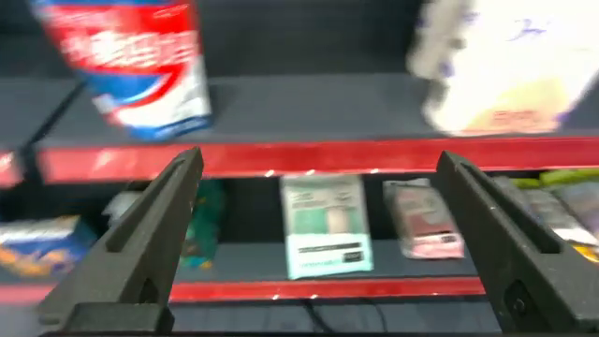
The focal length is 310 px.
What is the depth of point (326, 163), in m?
0.356
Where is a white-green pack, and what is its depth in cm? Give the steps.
Position in the image: (329, 249)
Edges: (285, 227), (366, 221)
Apparent span = √((366 - 285)² + (227 - 221)²) = 81 px
True span ≈ 16.7 cm
Distance from the camera = focal length · true span / apparent span = 310 · 16.7 / 81 = 63.9 cm
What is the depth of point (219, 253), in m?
0.652
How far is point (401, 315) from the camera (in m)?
0.914
